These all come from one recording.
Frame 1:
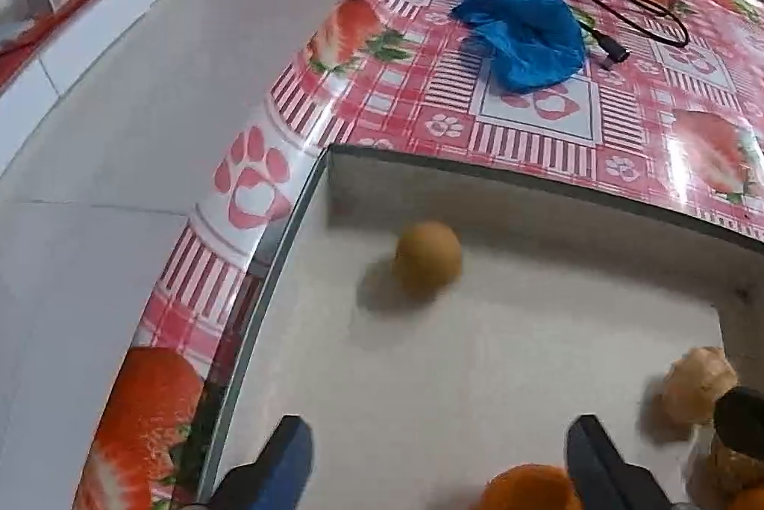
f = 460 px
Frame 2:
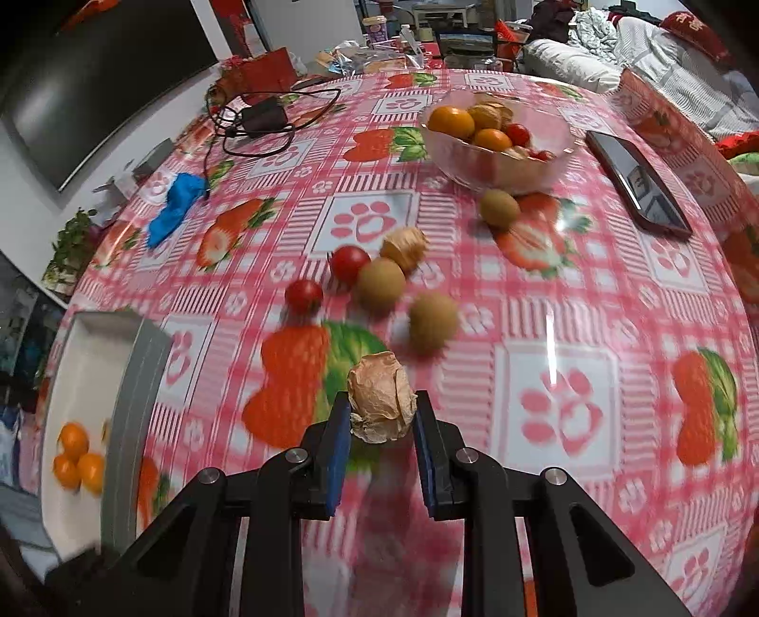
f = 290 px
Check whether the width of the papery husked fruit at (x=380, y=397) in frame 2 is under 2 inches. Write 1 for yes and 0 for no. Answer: 1
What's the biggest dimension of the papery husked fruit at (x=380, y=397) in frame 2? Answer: 1.4 inches.
